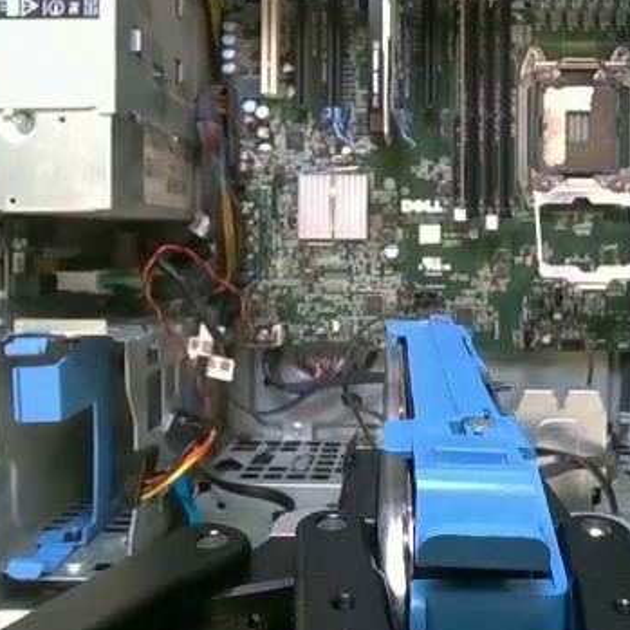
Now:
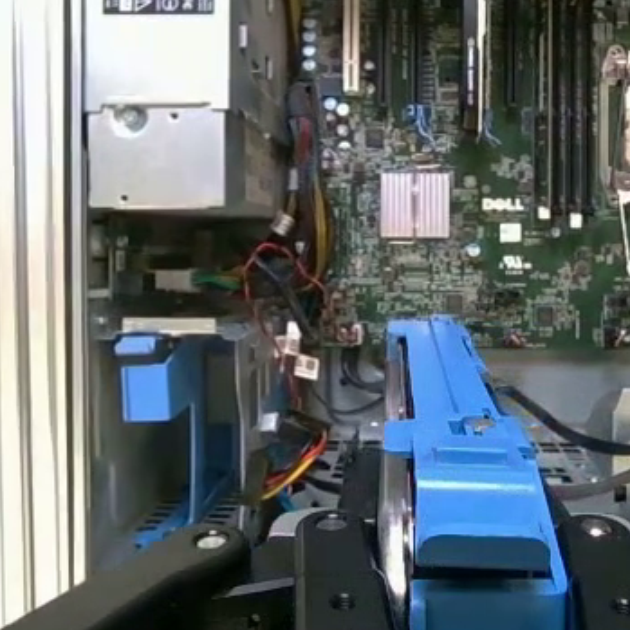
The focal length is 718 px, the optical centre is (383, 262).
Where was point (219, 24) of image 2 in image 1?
[104, 28]
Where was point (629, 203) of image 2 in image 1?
[546, 204]
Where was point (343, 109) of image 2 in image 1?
[263, 111]
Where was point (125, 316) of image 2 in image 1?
[17, 318]
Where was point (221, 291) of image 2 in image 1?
[132, 293]
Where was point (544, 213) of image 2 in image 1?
[460, 215]
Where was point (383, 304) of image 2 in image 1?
[303, 305]
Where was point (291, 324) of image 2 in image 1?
[202, 325]
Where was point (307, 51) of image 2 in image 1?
[227, 54]
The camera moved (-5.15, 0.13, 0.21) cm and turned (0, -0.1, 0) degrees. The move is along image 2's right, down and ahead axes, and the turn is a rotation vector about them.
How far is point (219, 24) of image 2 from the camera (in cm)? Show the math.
Match in image 1: (104, 28)
Lens distortion: small
With the camera's turn undone = (104, 28) rotated by (0, 0.1, 0) degrees = (105, 28)
Disparity in x = 105 - 219 = -114 px
Pixels from centre = 105 - 383 = -278 px
Depth = (focal length × move right - pixels from centre × move ahead) / disparity = (718 × (-5.15) - (-278) × 0.21) / (-114) = (-3697.7 - (-58.38)) / (-114) = -3639.32 / (-114) = 31.9 cm
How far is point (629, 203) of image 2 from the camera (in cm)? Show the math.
Match in image 1: (546, 204)
Lens distortion: small
With the camera's turn undone = (546, 204) rotated by (0, 0.1, 0) degrees = (547, 204)
Disparity in x = 547 - 629 = -82 px
Pixels from centre = 547 - 383 = 164 px
Depth = (focal length × move right - pixels from centre × move ahead) / disparity = (718 × (-5.15) - 164 × 0.21) / (-82) = (-3697.7 - 34.44) / (-82) = -3732.14 / (-82) = 45.5 cm
